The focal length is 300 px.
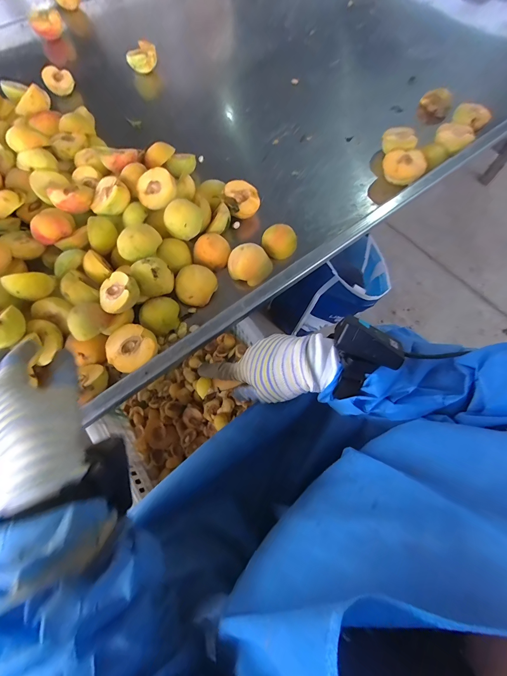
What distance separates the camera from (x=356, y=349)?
30.1 centimetres

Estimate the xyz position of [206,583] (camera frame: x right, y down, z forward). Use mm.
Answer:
(-51, 265, 325)

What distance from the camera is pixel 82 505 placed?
23.7cm

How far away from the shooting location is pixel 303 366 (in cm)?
33.2

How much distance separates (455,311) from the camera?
0.86m

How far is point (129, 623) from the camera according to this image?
223 millimetres

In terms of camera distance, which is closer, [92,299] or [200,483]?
[200,483]

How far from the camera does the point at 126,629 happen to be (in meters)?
0.22

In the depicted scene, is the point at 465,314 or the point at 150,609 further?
the point at 465,314

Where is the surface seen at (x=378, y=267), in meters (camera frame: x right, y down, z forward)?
(0.253, -0.144, 0.609)

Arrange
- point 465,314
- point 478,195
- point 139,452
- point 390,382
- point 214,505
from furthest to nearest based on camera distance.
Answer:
point 478,195, point 465,314, point 139,452, point 214,505, point 390,382

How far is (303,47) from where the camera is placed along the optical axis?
706 mm

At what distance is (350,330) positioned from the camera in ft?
0.98

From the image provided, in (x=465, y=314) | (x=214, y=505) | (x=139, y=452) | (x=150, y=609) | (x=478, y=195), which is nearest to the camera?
(x=150, y=609)

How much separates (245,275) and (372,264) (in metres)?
0.31

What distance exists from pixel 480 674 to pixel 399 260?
95.2cm

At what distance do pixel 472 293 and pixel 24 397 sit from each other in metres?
1.05

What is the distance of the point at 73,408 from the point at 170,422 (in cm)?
36.2

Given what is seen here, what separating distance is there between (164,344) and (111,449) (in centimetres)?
18.7

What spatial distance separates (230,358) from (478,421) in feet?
1.53

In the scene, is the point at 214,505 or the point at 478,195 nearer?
the point at 214,505

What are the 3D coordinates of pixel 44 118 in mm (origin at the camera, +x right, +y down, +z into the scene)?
(-371, -389, 532)

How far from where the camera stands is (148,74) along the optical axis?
0.66 meters
